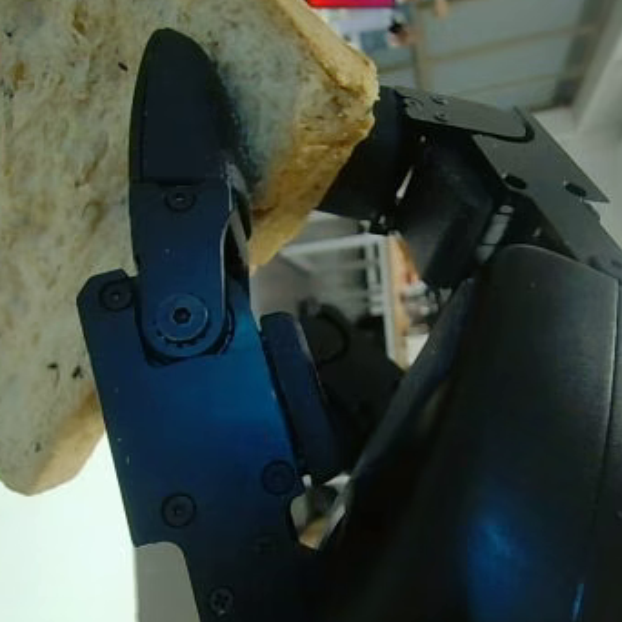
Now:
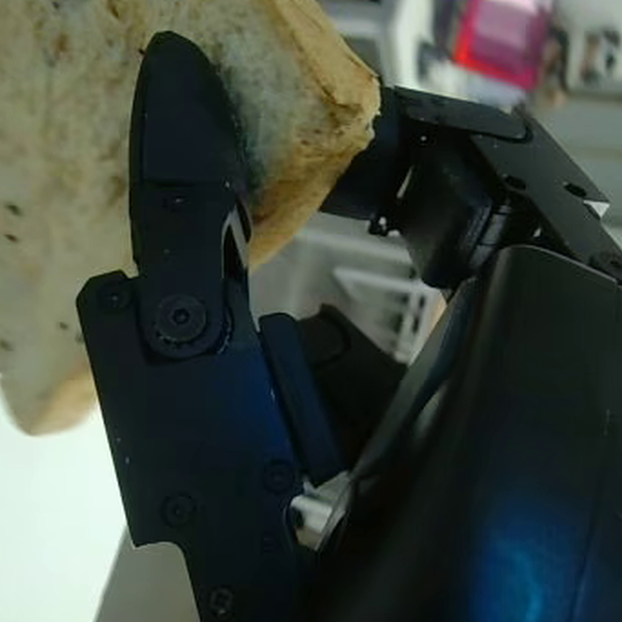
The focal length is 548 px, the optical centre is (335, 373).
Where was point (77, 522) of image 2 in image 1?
[78, 566]
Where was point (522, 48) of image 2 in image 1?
out of view
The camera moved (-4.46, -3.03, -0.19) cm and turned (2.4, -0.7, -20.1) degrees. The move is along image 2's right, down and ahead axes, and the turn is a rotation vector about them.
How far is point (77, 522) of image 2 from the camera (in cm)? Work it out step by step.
In image 1: (78, 566)
Lens distortion: small
Without the rotation = (78, 566) rotated by (-2.4, 0.7, 20.1) degrees = (28, 490)
Shift in x = 28 - 77 = -49 px
Pixels from centre = 28 - 335 = -307 px
Depth = (focal length * move right - pixels from centre * move ahead) / shift = (548 * (-4.46) - (-307) * (-0.19)) / (-49) = (-2444.08 - 58.33) / (-49) = -2502.41 / (-49) = 51.1 cm
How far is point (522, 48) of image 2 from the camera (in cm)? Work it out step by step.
In image 1: out of view, so can't triangulate
Depth ≈ 133.9 cm
